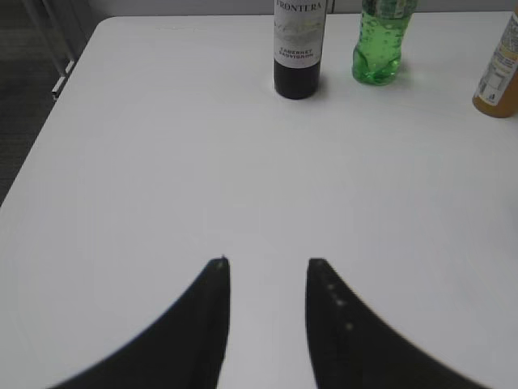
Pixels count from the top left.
> If the gripper were to line up with the bottle at column 299, row 19, would it shift left or right?
Right.
> Would moving the gripper 20 cm in its pointing direction leave it still before the bottle at column 299, row 19?
Yes.
> tell me up or down in the wrist image to point at the bottle at column 299, row 19
Up.
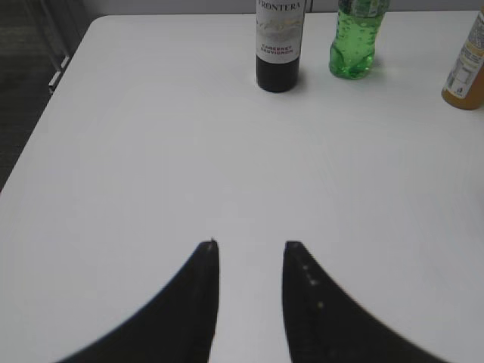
> If the gripper were to line up with the bottle at column 280, row 20, would it shift left or right?
Right.
> Would moving the gripper 80 cm in its pointing direction leave it still before the bottle at column 280, row 20?
No.
> tell me up or down in the wrist image to point at the bottle at column 280, row 20
Up.
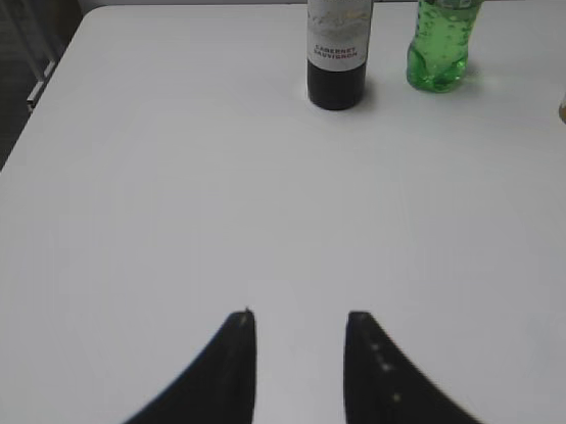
> If the gripper were to line up with the bottle at column 339, row 8, would it shift left or right?
Right.
> Would moving the gripper 56 cm in its pointing direction leave it still before the bottle at column 339, row 8?
No.
> tell me up or down in the wrist image to point at the bottle at column 339, row 8
Up.
